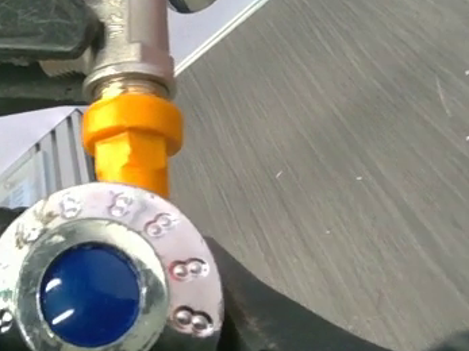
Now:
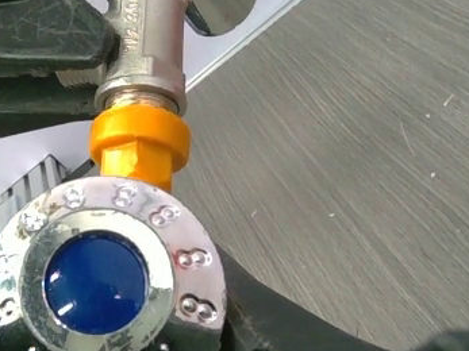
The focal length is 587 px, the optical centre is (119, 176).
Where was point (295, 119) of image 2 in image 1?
[325, 74]
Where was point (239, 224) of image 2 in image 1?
[263, 186]
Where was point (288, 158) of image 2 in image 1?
[316, 117]
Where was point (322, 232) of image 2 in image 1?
[348, 197]
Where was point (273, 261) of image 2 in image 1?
[297, 225]
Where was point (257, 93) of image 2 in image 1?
[286, 46]
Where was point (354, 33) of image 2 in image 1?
out of view
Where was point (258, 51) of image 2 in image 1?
[290, 0]
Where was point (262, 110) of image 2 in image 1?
[291, 64]
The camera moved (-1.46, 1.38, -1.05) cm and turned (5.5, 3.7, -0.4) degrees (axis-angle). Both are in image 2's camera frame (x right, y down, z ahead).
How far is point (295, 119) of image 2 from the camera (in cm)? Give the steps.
Same point in image 1: (325, 74)
Lens distortion: small
Corrected for the turn = (325, 74) rotated by (-5.5, -3.7, 0.4) degrees = (282, 134)
Parallax in y = 134 − 119 = 15 px
Pixels from centre = 134 − 176 = -42 px
Depth = (focal length × move down − pixels from centre × move ahead) ÷ parallax = (587 × 1.38 − (-42) × (-1.05)) ÷ 15 = (810.06 − 44.1) ÷ 15 = 765.96 ÷ 15 = 51.1 cm
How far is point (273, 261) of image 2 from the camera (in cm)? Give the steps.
Same point in image 1: (297, 225)
Lens distortion: small
Corrected for the turn = (297, 225) rotated by (-5.5, -3.7, 0.4) degrees = (258, 282)
Parallax in y = 282 − 261 = 21 px
Pixels from centre = 282 − 176 = 106 px
Depth = (focal length × move down − pixels from centre × move ahead) ÷ parallax = (587 × 1.38 − 106 × (-1.05)) ÷ 21 = (810.06 − (-111.3)) ÷ 21 = 921.36 ÷ 21 = 43.9 cm
